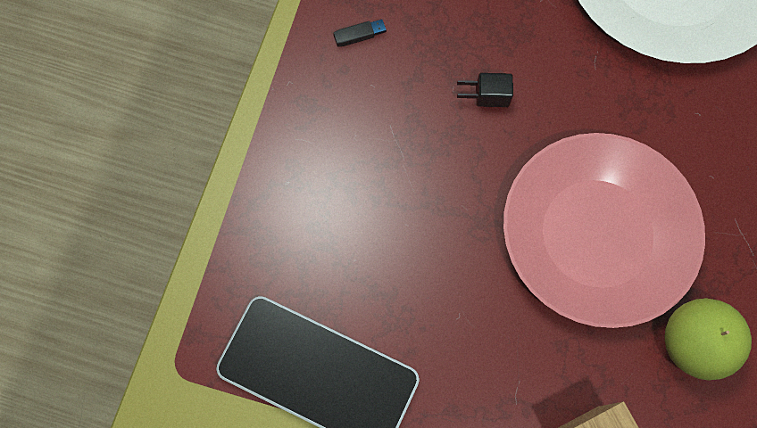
| camera depth of the plug at (491, 89) | 0.730 meters |
| depth order the spot at (97, 360) vs the plate at (604, 230) - farther | The spot at (97, 360) |
| the plate at (604, 230) ↔ the plug at (491, 89) distance | 0.157 meters |
| the spot at (383, 151) z distance from camera | 0.742 meters |
| the phone at (315, 370) depth (from camera) | 0.680 meters |
| distance camera to the spot at (14, 253) | 1.369 meters |
| the spot at (301, 346) distance from viewpoint | 0.685 meters |
